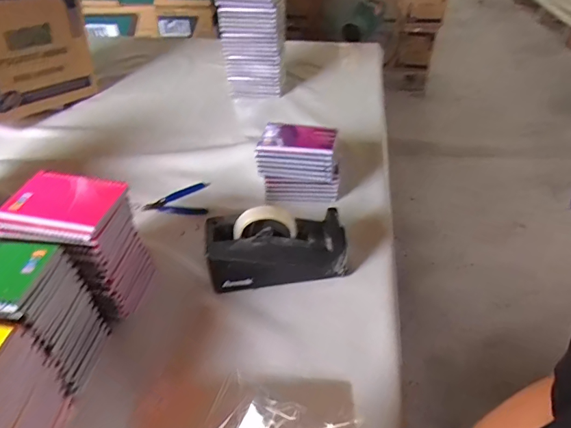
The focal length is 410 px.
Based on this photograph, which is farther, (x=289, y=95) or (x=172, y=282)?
(x=289, y=95)

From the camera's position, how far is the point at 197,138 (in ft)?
3.272

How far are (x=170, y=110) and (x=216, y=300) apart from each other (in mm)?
602

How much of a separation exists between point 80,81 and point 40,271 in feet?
2.468

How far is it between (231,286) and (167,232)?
17.9 cm

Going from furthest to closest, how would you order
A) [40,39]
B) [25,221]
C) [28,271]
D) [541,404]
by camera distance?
[40,39] > [25,221] > [28,271] > [541,404]

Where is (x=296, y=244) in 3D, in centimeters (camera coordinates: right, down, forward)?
(1.6, 4.3, 57.7)

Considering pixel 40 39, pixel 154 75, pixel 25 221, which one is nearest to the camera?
pixel 25 221

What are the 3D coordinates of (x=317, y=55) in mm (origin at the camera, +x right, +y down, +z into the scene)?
(85, -424, 1095)

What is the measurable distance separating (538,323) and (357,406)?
1.248 m

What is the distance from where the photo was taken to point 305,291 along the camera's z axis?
606 millimetres

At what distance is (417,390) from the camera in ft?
4.177

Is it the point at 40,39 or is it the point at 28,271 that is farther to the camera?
the point at 40,39

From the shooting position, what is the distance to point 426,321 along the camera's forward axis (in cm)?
144.5

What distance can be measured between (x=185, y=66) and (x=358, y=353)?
909 millimetres

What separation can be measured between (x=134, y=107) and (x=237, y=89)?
273 mm

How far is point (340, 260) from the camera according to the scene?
23.26 inches

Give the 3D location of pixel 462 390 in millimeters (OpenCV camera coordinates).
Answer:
(547, 547, 1271)

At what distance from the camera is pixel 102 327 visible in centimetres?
55.0

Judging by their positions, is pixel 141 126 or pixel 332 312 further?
pixel 141 126

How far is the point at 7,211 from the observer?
0.485m

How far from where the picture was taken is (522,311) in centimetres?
146.0

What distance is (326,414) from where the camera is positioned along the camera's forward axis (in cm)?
48.2
